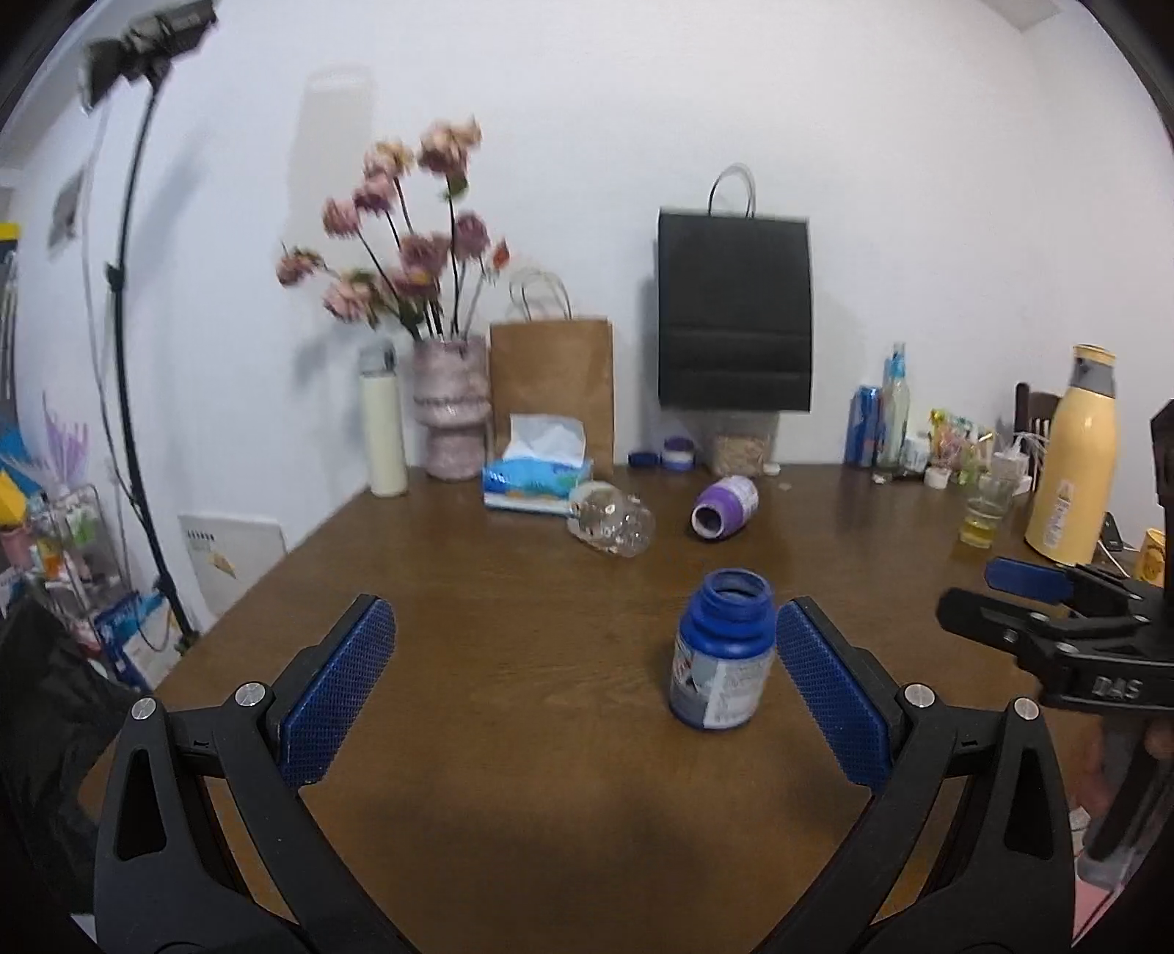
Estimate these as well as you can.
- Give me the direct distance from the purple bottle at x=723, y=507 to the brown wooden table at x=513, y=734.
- 34.6 cm
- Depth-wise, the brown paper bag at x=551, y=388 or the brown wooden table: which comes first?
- The brown wooden table
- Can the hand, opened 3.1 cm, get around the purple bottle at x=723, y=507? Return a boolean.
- False
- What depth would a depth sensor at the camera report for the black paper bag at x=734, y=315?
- 65.2 cm
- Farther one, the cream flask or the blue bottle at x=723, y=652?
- The cream flask
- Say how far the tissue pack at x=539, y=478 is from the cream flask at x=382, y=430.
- 26.0 cm
